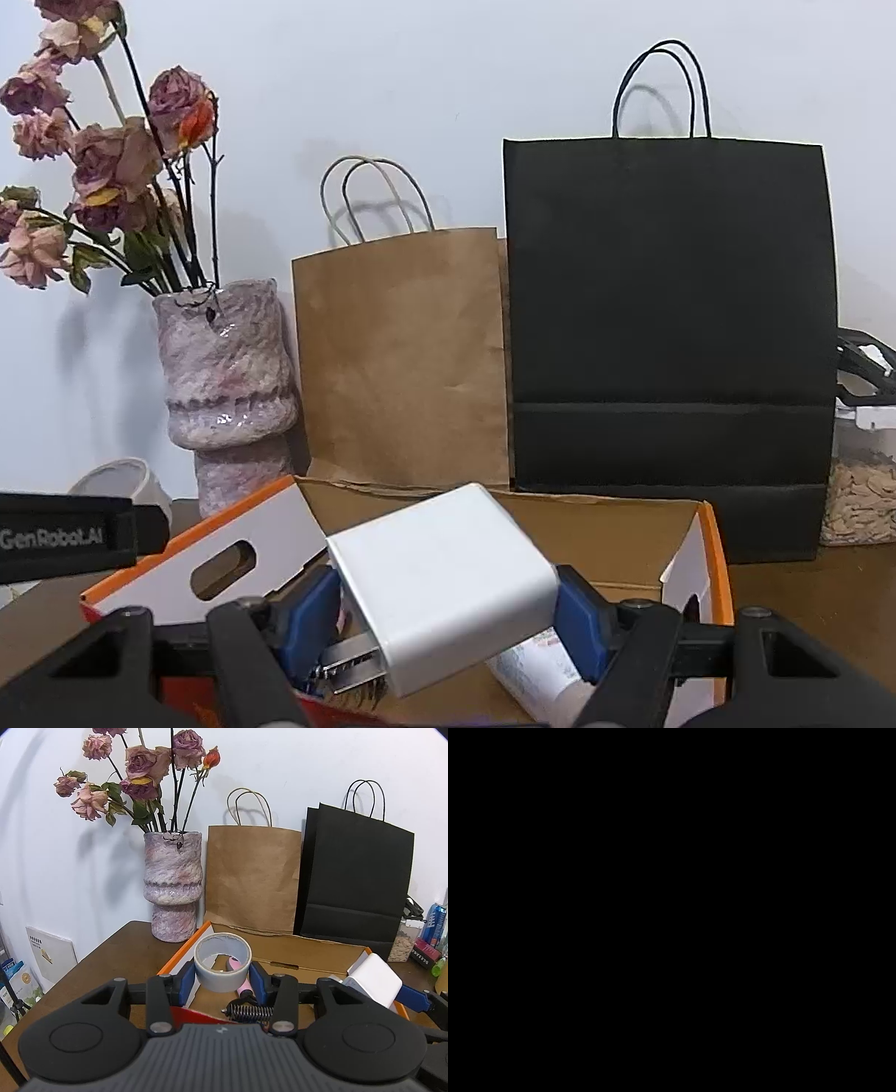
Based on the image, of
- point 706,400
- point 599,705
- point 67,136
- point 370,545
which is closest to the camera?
point 599,705

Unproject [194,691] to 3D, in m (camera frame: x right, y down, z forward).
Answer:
(-0.116, 0.143, 0.194)

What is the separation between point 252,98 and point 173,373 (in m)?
0.312

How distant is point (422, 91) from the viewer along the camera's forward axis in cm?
48.4

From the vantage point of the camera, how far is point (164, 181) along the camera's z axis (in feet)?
1.443

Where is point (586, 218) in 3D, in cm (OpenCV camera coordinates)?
(9.7, -10.5, 37.2)

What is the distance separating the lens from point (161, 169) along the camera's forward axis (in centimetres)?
39.4

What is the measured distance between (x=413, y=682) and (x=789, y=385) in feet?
1.139

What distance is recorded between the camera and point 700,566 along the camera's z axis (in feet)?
0.869

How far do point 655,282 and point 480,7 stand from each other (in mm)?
330

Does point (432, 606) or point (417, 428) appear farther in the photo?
point (417, 428)

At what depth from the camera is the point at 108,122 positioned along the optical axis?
57.4 cm

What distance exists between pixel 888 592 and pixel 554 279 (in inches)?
13.43

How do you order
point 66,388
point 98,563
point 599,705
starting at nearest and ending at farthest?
point 599,705 → point 98,563 → point 66,388

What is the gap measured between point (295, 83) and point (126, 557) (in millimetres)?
537

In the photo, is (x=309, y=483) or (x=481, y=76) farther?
(x=481, y=76)

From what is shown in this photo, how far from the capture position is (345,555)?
129 mm

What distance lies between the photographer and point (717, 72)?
0.415 metres

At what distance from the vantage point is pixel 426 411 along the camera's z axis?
44.9 centimetres

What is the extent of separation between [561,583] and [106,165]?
1.379ft

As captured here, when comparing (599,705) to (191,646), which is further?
(191,646)

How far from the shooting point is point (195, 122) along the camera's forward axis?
0.302 metres

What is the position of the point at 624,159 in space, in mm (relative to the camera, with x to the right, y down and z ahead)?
(125, -151, 361)
